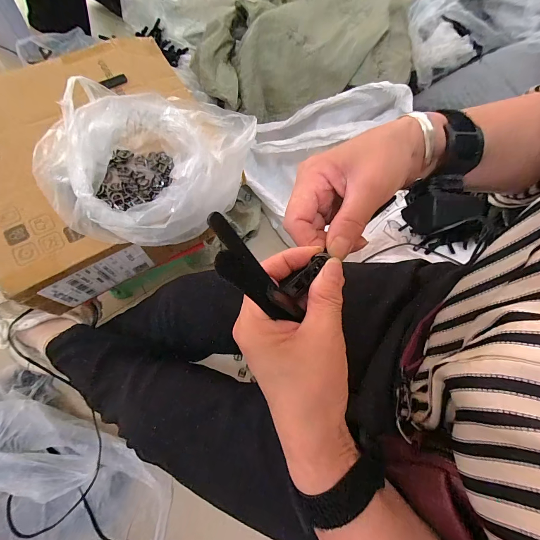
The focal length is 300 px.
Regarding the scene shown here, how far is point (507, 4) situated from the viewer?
91.6 centimetres

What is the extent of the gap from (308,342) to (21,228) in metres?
0.455

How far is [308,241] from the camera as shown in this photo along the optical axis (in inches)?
8.44

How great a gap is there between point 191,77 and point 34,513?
102.3 cm

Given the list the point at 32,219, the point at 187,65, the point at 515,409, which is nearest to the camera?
the point at 515,409

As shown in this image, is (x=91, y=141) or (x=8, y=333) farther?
(x=8, y=333)

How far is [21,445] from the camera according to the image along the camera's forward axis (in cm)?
51.4

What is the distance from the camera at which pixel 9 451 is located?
50.0 centimetres

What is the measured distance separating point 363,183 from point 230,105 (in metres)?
0.656

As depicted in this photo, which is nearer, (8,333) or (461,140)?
(461,140)

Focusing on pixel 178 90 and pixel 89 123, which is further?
pixel 178 90

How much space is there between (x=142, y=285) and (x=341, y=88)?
68.6 centimetres

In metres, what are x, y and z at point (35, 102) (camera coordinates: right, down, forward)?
(-0.411, -0.293, 0.519)

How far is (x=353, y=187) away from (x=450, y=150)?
10.3 centimetres

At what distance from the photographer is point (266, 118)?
2.561 ft

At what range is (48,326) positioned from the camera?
55.3 cm

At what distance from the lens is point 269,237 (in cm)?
82.6

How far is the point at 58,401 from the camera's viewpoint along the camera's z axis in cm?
62.5

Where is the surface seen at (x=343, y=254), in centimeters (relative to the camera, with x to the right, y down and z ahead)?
(5.3, -1.1, 21.2)

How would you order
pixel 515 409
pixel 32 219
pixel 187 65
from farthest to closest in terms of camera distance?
1. pixel 187 65
2. pixel 32 219
3. pixel 515 409

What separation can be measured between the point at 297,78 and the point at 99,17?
81.6 cm

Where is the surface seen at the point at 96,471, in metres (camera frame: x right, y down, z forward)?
(-0.313, 0.363, 0.533)

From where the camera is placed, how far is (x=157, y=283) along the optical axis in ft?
2.424
